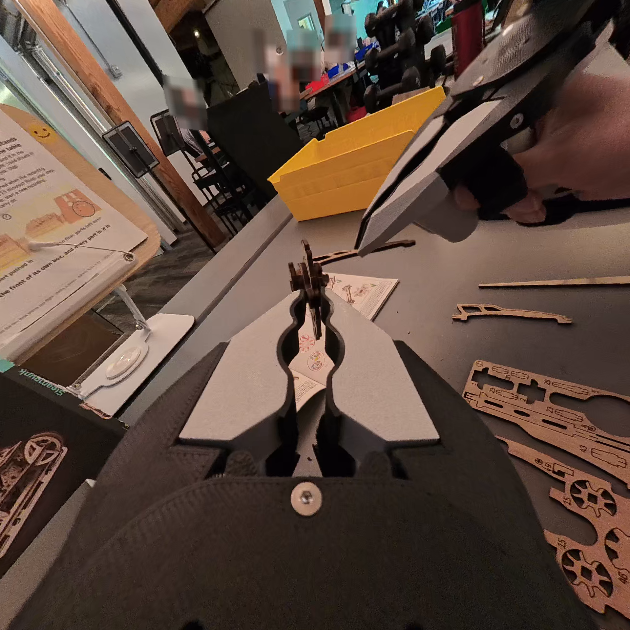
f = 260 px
Prompt: which is nearer, the spot at pixel (167, 330) or the spot at pixel (61, 345)
Response: spot at pixel (167, 330)

Prompt: which is nearer, the spot at pixel (136, 90) or the spot at pixel (128, 410)
Response: spot at pixel (128, 410)

Prompt: which is nearer, the spot at pixel (490, 9) or the spot at pixel (575, 208)
Response: spot at pixel (575, 208)

Prompt: camera to the spot at pixel (360, 240) distance pls
Answer in cm. Number only.
Response: 18.6

